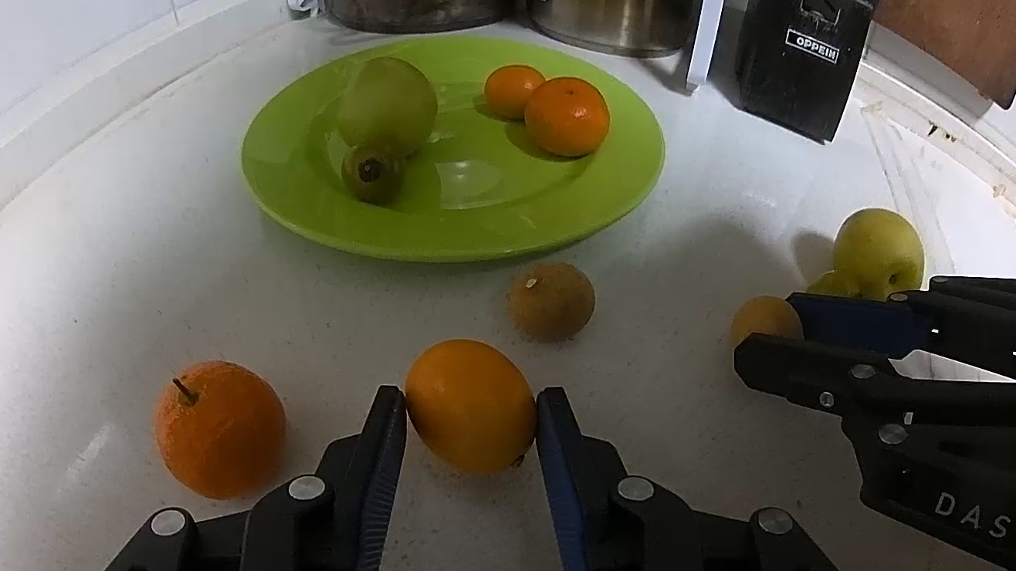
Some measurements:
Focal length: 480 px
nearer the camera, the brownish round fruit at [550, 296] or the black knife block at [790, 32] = the brownish round fruit
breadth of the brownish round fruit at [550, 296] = 3 cm
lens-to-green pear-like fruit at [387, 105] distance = 20 cm
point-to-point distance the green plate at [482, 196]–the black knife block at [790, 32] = 26 cm
